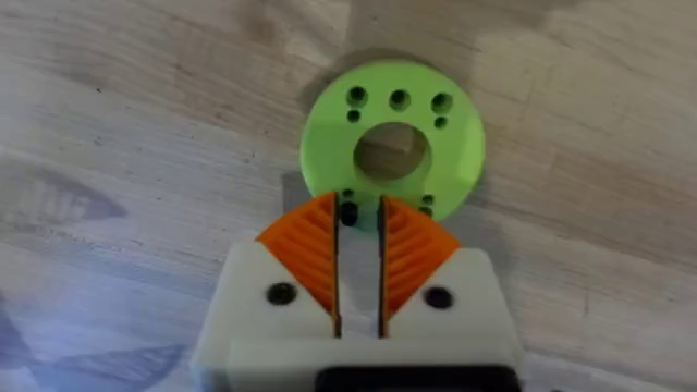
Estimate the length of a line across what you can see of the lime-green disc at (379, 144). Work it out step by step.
Physical span ≈ 8.6 cm
Edges: (300, 156), (482, 130)
Span in the image = sqrt((482 - 300)^2 + (156 - 130)^2) = 184 px
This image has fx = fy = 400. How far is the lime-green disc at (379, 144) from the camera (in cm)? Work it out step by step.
Distance = focal length * physical span / span in the image = 400 * 8.6 / 184 = 18.7 cm
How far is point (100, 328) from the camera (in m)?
0.256
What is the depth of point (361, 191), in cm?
20.7
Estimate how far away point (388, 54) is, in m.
0.191
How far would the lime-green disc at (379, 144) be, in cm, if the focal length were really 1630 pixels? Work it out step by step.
Distance = focal length * physical span / span in the image = 1630 * 8.6 / 184 = 76.2 cm
